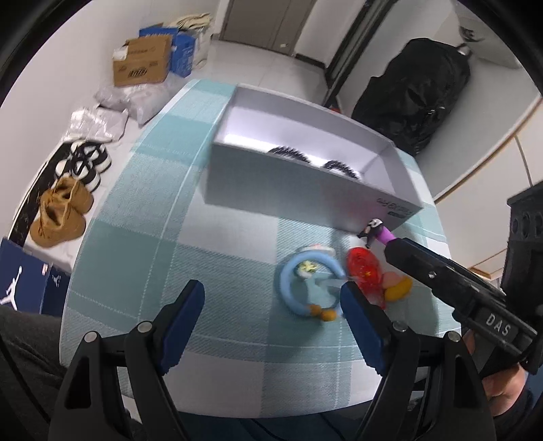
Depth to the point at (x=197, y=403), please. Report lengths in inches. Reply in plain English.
Close to 3.6 inches.
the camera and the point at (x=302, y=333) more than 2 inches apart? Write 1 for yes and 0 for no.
1
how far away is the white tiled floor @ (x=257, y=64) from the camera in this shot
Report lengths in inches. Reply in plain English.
About 51.8 inches from the camera.
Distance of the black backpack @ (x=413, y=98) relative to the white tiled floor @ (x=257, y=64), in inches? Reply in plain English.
Best guess: 59.6 inches.
